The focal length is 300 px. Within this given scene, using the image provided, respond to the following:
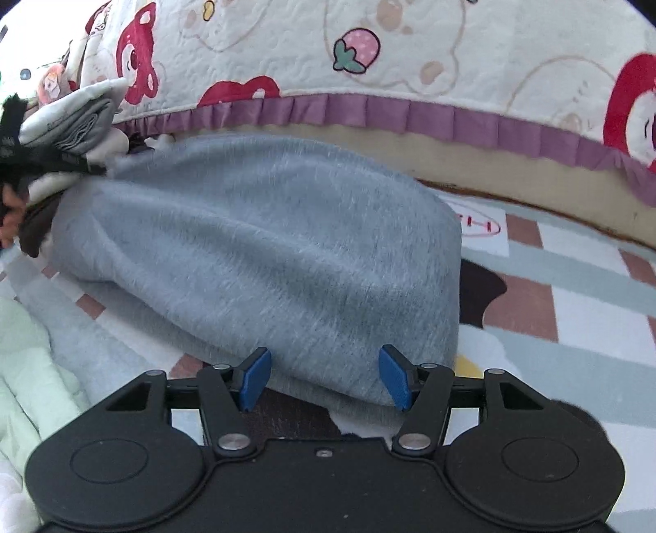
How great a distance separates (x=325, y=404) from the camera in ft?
0.544

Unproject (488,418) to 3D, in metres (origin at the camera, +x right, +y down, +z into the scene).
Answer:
(0.040, 0.032, 0.062)

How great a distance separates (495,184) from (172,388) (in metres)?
0.417

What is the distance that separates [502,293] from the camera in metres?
0.230

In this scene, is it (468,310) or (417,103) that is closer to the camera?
(468,310)

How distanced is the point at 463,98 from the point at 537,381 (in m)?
0.321

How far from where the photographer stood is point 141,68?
450mm

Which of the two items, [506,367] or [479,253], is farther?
[479,253]

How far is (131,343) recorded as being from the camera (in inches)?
8.76

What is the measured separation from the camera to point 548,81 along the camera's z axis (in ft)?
0.734

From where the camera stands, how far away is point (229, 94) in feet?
1.398

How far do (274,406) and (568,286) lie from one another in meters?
0.277

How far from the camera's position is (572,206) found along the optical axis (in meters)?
0.304

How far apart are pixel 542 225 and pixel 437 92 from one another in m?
0.207

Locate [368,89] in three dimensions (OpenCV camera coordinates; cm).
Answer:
(5.9, -25.8, 34.2)

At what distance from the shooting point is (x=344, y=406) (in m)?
0.160

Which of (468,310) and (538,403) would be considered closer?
(538,403)

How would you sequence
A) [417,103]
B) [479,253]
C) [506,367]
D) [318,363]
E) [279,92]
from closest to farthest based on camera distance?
1. [318,363]
2. [506,367]
3. [479,253]
4. [417,103]
5. [279,92]

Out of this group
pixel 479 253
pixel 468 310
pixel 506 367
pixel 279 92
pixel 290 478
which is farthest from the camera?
pixel 279 92

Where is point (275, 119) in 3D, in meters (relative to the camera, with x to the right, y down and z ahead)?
(-0.076, -0.261, 0.430)

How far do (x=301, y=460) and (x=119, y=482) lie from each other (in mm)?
36

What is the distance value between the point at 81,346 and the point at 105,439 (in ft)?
0.838

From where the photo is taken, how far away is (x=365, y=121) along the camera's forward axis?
0.372 m
